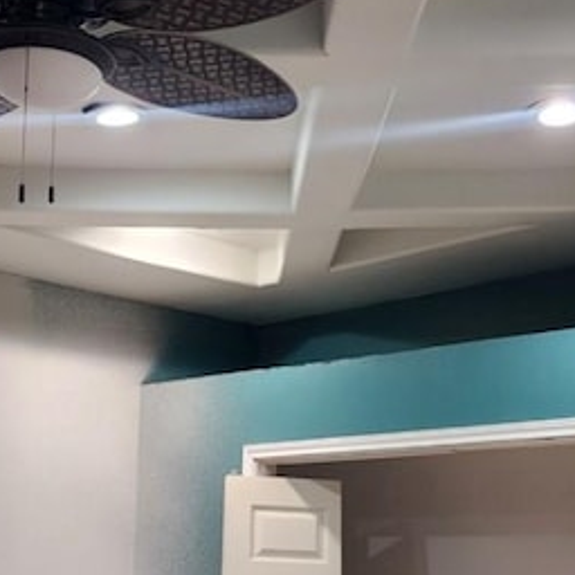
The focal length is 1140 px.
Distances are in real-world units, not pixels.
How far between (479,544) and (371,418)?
2.81 ft

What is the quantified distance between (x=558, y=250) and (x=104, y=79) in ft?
8.06

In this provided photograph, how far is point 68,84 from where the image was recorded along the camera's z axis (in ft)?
6.60

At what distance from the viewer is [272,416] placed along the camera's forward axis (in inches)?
167

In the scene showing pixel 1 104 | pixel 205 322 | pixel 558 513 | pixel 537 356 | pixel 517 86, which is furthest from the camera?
pixel 205 322

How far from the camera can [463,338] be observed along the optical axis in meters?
4.61

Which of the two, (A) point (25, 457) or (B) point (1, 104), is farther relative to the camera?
(A) point (25, 457)

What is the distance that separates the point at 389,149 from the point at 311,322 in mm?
1833

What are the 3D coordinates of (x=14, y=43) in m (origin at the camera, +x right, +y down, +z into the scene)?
(-0.45, -0.40, 1.92)

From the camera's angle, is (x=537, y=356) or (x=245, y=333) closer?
(x=537, y=356)

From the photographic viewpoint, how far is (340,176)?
3.37 m

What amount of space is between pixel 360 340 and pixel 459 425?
54.3 inches

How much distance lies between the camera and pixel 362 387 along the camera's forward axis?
3979 millimetres

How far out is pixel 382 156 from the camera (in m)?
3.57

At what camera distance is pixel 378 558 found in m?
4.70

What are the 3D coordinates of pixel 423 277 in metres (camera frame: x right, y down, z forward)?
(0.54, -0.04, 4.57)

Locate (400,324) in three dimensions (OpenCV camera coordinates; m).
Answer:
(0.48, 0.16, 4.87)

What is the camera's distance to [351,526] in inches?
189

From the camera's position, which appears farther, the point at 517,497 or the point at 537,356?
the point at 517,497

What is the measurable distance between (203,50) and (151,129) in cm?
142

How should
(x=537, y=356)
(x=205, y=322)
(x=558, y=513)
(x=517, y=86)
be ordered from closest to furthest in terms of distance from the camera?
(x=517, y=86)
(x=537, y=356)
(x=558, y=513)
(x=205, y=322)

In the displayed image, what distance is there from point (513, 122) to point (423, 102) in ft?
1.10

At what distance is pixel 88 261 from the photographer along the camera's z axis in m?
4.35
